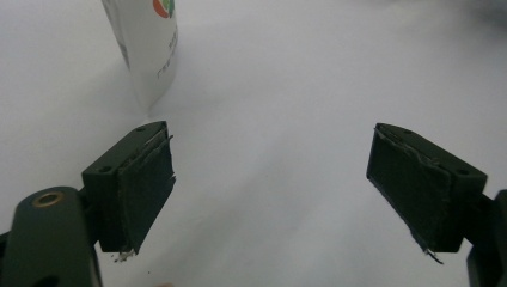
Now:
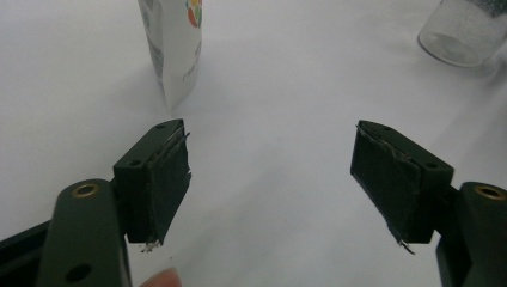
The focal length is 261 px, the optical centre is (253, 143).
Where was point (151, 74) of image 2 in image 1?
[126, 70]
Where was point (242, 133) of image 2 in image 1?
[223, 130]
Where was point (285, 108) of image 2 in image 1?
[269, 99]
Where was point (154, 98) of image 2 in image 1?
[130, 97]
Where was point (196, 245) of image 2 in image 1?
[176, 254]
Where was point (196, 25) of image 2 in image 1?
[167, 15]
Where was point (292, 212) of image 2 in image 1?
[276, 213]
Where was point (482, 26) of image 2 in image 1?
out of view
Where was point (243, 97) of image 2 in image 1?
[224, 90]
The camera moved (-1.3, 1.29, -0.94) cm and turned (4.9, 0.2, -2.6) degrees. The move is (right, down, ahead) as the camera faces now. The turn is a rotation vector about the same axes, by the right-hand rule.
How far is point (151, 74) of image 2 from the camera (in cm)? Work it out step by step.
In image 1: (126, 70)
Lens distortion: small
Corrected for the turn = (126, 70) rotated by (-4.9, -0.2, 2.6) degrees = (130, 88)
Disparity in x = 130 - 151 = -21 px
Pixels from centre = 130 - 253 = -123 px
Depth = (focal length * move right - pixels from centre * move ahead) / disparity = (261 * (-1.3) - (-123) * (-0.94)) / (-21) = (-339.3 - 115.62) / (-21) = -454.92 / (-21) = 21.7 cm
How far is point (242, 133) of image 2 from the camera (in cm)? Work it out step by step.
In image 1: (223, 130)
Lens distortion: small
Corrected for the turn = (223, 130) rotated by (-4.9, -0.2, 2.6) degrees = (222, 151)
Disparity in x = 222 - 242 = -20 px
Pixels from centre = 222 - 253 = -31 px
Depth = (focal length * move right - pixels from centre * move ahead) / disparity = (261 * (-1.3) - (-31) * (-0.94)) / (-20) = (-339.3 - 29.14) / (-20) = -368.44 / (-20) = 18.4 cm
